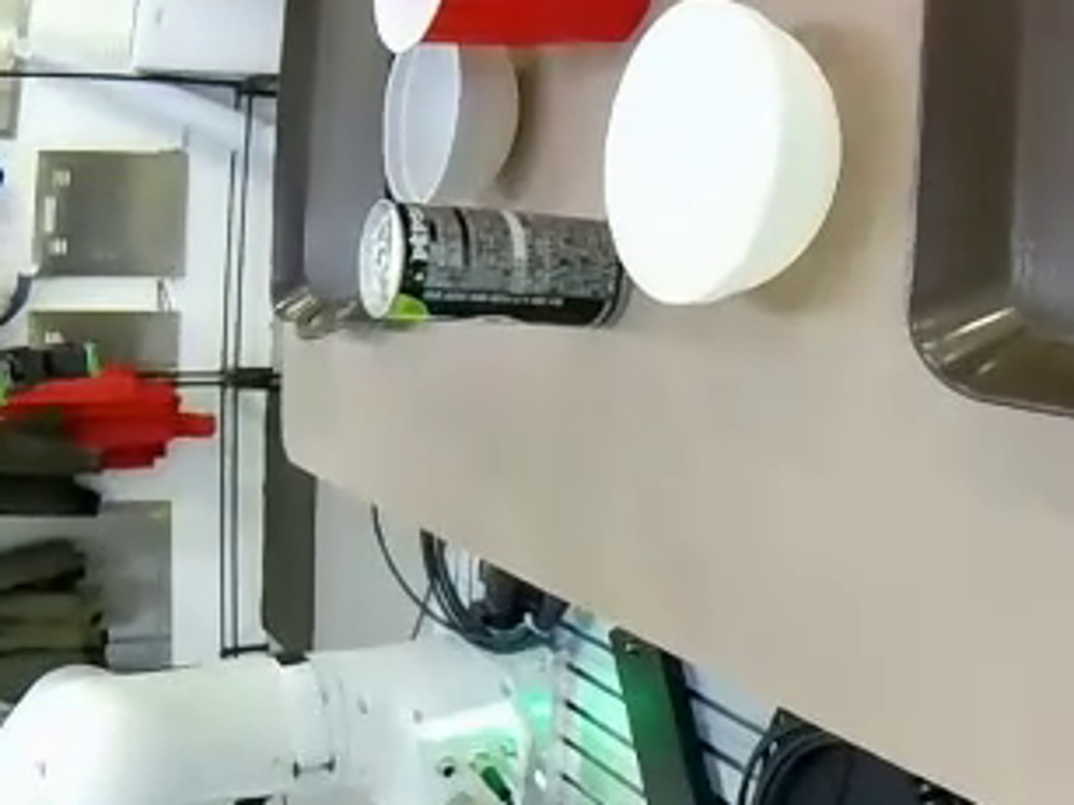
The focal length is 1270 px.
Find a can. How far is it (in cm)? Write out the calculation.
Position in the image: (432, 264)
Edge pixels: (495, 211), (495, 316)
Size in the image = 316 − 211 = 105 px
Real size ≈ 4.6 cm
Distance = focal length × real size ÷ size in the image = 1270 × 4.6 ÷ 105 = 55.6 cm
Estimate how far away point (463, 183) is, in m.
0.646
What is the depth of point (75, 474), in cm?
378.2
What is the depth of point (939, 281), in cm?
37.6
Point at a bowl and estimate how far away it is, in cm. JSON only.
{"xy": [725, 145], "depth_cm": 41.7}
